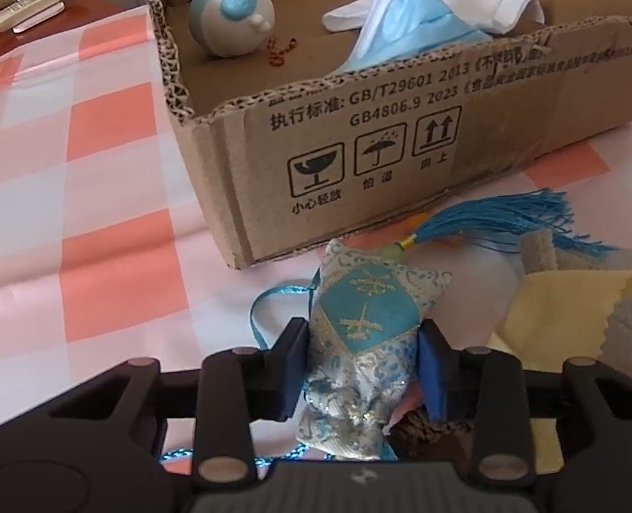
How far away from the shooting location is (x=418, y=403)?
0.140 meters

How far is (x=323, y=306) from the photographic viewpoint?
138 mm

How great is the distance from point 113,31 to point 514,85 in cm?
30.6

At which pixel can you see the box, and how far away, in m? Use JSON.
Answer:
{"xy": [496, 120], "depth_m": 0.179}

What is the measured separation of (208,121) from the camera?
4.99 inches

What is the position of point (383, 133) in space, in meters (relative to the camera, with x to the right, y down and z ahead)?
(0.023, -0.042, 0.160)

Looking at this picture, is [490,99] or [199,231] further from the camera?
[199,231]

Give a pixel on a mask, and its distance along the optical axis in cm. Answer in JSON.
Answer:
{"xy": [406, 23], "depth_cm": 17.1}

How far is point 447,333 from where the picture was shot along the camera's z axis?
0.172 meters

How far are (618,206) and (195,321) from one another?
207 mm

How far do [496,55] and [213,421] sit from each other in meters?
0.150

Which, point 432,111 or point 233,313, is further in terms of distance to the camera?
point 233,313

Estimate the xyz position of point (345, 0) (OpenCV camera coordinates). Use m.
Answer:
(0.018, -0.182, 0.304)

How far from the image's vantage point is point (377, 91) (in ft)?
0.469

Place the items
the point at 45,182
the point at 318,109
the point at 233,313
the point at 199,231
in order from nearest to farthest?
the point at 318,109 → the point at 233,313 → the point at 199,231 → the point at 45,182

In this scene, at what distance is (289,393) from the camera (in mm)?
110

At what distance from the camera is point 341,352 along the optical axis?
13.0cm

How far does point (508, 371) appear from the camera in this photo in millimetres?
89

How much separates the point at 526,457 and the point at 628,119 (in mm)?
249

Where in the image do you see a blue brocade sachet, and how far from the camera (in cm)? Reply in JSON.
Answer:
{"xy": [369, 331], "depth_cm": 13.1}

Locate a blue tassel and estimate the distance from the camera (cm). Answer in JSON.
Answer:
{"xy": [503, 215], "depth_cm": 18.5}
